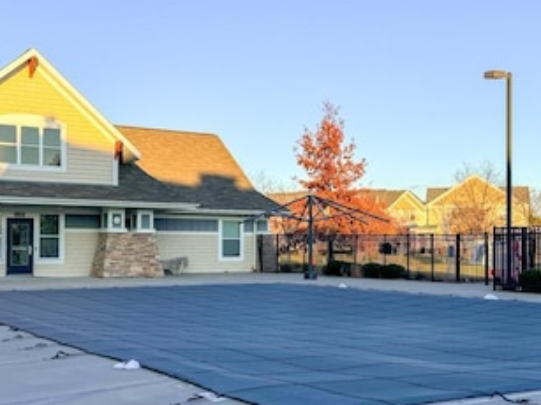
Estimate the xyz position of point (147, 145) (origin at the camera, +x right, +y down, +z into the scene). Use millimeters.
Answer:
(-5059, -2339, 29665)

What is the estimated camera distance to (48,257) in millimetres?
23968

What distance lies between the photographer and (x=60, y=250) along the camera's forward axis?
24.2 m

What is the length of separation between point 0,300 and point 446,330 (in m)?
9.48

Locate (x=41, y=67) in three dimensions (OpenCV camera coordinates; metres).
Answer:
(-7.44, -4.37, 23.44)

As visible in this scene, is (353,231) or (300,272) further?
(353,231)

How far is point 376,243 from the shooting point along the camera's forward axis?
35626mm

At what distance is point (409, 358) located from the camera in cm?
795

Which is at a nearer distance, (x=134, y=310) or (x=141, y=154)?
(x=134, y=310)

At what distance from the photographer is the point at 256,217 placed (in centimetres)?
2755

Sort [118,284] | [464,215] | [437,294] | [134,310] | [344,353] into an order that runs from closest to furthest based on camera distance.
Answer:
[344,353] < [134,310] < [437,294] < [118,284] < [464,215]

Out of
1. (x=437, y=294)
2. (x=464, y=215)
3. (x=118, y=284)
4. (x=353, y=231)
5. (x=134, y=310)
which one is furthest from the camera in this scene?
(x=464, y=215)

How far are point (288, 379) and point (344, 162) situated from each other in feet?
95.1

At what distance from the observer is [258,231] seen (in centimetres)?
2927

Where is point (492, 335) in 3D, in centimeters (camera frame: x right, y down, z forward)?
(310, 187, 1027)

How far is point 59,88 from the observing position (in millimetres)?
23929

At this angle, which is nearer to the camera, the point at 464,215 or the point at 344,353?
the point at 344,353

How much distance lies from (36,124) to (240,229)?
896 centimetres

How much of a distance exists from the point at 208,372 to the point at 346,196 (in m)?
27.9

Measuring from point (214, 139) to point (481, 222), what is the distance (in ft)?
55.2

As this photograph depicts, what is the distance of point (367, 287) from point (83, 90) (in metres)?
12.1

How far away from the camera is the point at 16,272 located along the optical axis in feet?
76.6

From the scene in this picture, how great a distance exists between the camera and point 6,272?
908 inches
